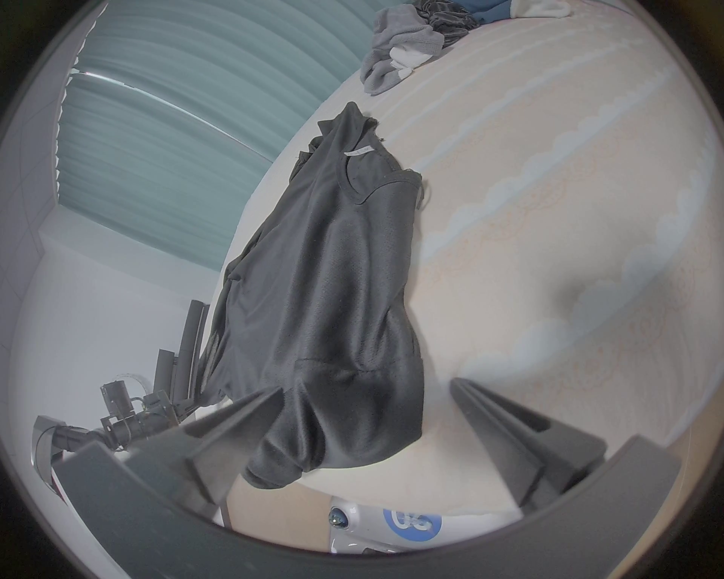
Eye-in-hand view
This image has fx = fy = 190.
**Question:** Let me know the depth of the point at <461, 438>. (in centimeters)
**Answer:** I'd say 6.9cm.

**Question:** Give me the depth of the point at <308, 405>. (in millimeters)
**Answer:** I'd say 106mm.

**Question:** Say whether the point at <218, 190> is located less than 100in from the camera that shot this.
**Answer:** Yes

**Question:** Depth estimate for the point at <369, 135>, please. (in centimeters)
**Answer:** Its depth is about 20.5cm.

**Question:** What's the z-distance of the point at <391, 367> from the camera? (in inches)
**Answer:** It's 3.8in away.

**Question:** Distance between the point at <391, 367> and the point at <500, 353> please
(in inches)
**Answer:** About 2.1in.

